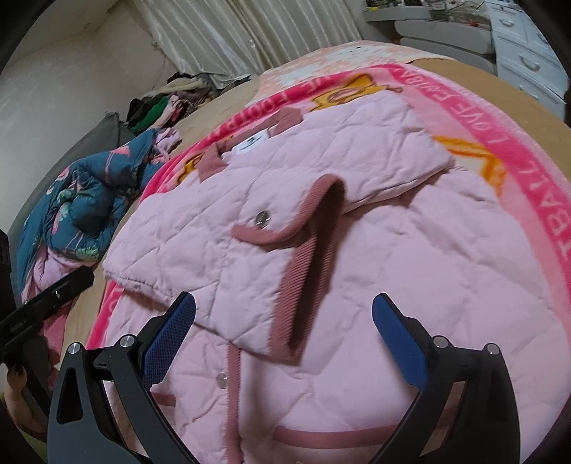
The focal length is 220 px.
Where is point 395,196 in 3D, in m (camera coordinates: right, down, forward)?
(0.100, -0.035, 0.177)

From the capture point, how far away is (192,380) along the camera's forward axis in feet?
0.501

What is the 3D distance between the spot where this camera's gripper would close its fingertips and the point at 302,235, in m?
0.045

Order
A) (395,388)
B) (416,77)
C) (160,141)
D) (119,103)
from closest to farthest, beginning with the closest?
1. (395,388)
2. (416,77)
3. (160,141)
4. (119,103)

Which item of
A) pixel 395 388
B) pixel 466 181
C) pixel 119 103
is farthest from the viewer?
pixel 119 103

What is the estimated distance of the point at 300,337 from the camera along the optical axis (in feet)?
0.478

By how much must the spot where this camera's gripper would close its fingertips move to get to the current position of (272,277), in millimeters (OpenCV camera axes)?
(-9, -7, 19)

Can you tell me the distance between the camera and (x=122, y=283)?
0.223 m

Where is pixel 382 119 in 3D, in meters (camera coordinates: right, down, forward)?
(0.114, -0.135, 0.211)

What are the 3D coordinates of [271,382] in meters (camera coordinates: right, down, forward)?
(-0.009, 0.106, 0.131)

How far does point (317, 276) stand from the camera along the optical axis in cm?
16.4

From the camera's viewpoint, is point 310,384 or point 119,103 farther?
point 119,103

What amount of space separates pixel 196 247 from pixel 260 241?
7.2cm

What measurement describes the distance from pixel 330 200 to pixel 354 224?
0.034m

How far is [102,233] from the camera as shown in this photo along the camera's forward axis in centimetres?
67.4

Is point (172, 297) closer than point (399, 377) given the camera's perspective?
No

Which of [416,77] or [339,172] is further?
[416,77]

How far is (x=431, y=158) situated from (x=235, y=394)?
0.267 meters

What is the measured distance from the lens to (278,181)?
0.194m

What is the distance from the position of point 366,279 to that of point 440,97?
386 mm

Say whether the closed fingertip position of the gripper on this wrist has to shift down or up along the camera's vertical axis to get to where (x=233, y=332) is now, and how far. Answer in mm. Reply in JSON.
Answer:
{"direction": "down", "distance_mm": 33}

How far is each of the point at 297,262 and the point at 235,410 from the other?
0.127 m

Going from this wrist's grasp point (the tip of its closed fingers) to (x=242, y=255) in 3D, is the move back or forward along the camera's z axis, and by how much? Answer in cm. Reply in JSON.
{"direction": "forward", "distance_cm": 4.2}

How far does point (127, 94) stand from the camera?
171.8cm

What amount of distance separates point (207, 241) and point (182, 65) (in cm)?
275.7

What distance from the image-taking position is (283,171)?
8.93 inches

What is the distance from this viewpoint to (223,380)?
0.148m
